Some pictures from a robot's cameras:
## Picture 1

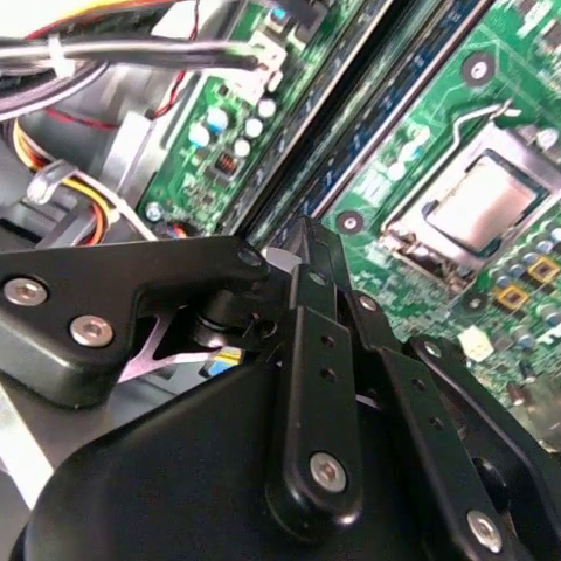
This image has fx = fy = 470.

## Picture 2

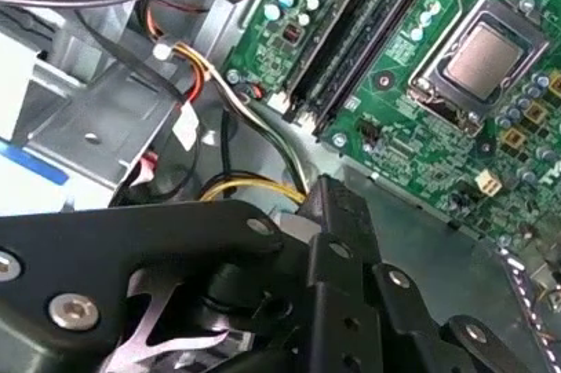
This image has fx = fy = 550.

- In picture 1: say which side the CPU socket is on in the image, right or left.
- right
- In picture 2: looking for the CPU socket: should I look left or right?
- right
